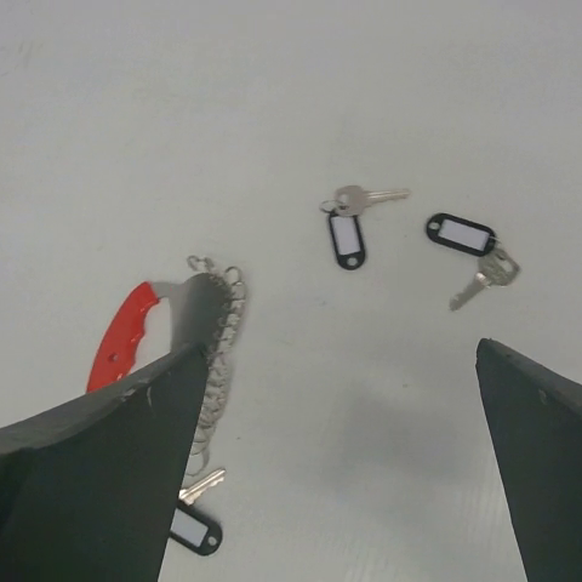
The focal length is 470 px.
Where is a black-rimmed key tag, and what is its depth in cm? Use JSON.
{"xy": [469, 237], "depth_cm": 31.4}
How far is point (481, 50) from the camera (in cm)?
35.0
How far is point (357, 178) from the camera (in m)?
0.34
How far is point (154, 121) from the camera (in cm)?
38.5
